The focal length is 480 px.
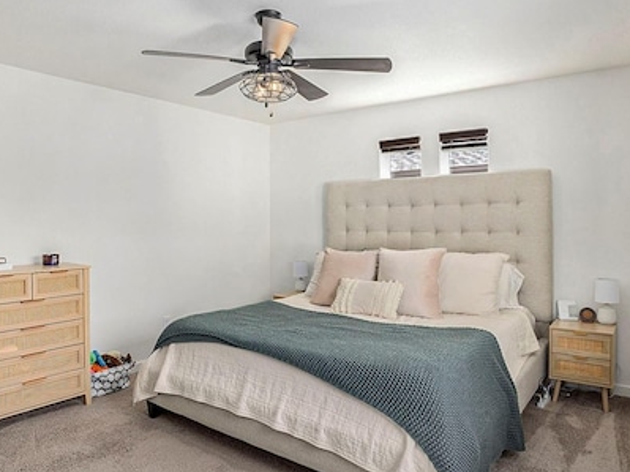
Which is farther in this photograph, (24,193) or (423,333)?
(24,193)

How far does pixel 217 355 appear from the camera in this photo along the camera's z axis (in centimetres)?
292

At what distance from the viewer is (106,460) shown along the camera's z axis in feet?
9.16

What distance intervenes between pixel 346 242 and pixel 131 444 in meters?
2.72

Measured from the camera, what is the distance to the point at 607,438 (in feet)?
9.88

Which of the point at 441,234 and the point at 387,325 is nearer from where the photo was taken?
the point at 387,325

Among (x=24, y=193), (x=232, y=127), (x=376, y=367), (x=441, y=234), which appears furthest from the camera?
(x=232, y=127)

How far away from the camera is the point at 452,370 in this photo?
7.62 feet

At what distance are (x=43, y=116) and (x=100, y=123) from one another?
18.2 inches

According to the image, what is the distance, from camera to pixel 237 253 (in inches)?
211

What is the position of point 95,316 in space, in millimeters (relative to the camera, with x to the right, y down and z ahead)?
(-1852, 676, 4045)

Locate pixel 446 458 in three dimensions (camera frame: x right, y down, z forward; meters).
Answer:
(0.54, 0.92, 2.04)

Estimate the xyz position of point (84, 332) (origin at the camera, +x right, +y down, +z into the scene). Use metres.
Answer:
(-1.73, 0.72, 3.60)

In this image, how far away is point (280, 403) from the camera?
2.56 m

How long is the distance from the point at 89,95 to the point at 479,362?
142 inches

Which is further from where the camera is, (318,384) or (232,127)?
(232,127)

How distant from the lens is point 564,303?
150 inches

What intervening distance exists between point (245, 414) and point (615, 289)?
2773 mm

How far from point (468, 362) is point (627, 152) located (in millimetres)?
2290

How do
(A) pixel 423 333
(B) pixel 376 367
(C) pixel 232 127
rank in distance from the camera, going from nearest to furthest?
1. (B) pixel 376 367
2. (A) pixel 423 333
3. (C) pixel 232 127

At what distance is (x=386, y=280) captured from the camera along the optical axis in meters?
3.92

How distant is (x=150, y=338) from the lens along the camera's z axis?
4486 mm

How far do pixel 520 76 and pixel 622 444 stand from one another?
268 centimetres
